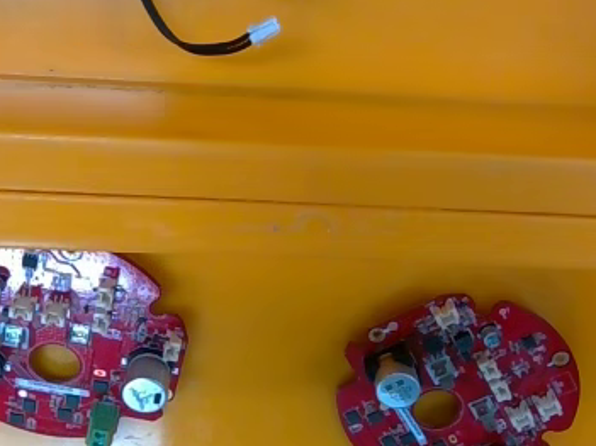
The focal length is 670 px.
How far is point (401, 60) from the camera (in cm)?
22.3
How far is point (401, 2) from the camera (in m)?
0.217
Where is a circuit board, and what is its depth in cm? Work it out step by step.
Location: (505, 379)
Edges: (338, 409), (578, 377)
Apparent size = √((578 − 338)² + (409 − 377)²) = 242 px
Actual size ≈ 9.2 cm
Depth = focal length × actual size / apparent size = 670 × 9.2 / 242 = 25.5 cm
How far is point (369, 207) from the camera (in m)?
0.172
